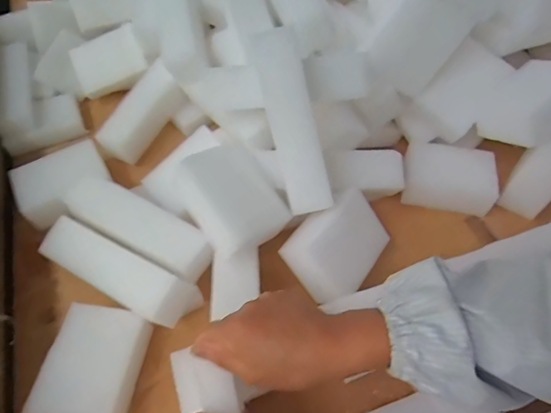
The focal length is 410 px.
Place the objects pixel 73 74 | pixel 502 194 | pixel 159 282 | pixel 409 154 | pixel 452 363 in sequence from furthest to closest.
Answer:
pixel 73 74 > pixel 409 154 > pixel 502 194 > pixel 159 282 > pixel 452 363

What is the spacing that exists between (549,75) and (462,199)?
0.188 metres

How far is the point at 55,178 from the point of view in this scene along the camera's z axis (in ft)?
1.726

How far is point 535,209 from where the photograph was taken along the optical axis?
0.525 m

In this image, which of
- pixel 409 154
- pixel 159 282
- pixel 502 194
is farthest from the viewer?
pixel 409 154

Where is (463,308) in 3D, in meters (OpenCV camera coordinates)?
(0.130, 0.070, 0.281)

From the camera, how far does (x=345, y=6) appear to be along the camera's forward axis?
574mm

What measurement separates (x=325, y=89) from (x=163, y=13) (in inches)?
11.13

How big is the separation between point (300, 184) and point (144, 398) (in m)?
0.282

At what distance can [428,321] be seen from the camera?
11.00 inches

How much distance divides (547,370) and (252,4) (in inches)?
20.26

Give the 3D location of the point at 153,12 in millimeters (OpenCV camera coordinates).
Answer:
(-180, -286, 602)

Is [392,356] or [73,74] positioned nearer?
[392,356]

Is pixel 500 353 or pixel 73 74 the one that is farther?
pixel 73 74

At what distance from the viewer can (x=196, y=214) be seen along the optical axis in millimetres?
445

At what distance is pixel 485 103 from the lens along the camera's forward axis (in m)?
0.533

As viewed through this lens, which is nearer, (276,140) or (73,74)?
(276,140)

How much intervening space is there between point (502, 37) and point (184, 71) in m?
0.426

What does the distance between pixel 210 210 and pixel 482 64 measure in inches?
15.86

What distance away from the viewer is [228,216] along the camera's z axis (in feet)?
1.436

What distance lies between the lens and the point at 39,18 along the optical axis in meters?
0.703

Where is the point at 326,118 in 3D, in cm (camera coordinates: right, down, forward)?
(6.2, -10.7, 49.5)

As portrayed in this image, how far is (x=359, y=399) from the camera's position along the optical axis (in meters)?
0.414
